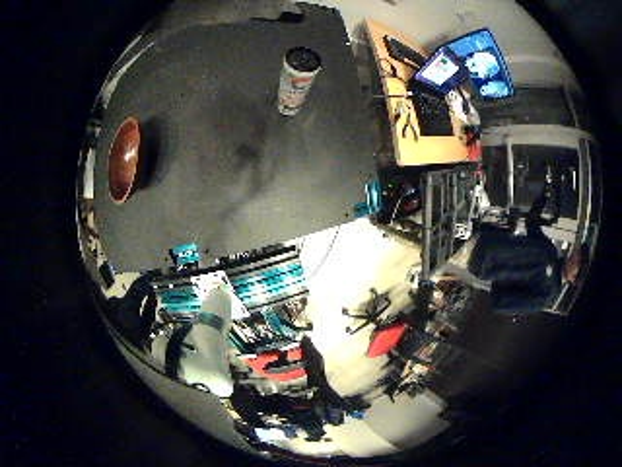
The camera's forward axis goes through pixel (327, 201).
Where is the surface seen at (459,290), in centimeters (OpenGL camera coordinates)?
(176.7, -129.5, -155.5)

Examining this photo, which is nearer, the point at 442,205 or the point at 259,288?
the point at 259,288

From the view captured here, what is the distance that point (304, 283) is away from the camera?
0.457 metres

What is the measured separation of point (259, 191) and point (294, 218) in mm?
102

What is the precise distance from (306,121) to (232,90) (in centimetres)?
20.6

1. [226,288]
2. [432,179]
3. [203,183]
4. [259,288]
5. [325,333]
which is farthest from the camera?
[325,333]

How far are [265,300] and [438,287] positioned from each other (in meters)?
2.547

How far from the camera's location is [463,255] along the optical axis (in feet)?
2.423

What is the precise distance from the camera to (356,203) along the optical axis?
1.329ft

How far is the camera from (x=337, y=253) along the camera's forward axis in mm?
1397

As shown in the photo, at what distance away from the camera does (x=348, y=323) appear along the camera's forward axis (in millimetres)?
1556

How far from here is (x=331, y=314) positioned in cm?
143.6

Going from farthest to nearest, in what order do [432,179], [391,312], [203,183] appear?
1. [391,312]
2. [432,179]
3. [203,183]

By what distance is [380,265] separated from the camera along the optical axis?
5.408 ft

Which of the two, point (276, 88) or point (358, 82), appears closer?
point (276, 88)

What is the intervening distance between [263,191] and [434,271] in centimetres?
69.9

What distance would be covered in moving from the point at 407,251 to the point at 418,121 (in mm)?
1759

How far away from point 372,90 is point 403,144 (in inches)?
32.88

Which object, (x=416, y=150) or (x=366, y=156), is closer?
(x=366, y=156)

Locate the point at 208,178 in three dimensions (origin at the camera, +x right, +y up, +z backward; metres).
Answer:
(-0.281, 0.052, -0.253)

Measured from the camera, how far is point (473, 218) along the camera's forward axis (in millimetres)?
752

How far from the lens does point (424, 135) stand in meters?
0.525

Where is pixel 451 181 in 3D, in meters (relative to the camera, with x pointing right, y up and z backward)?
(0.486, 0.087, -0.540)
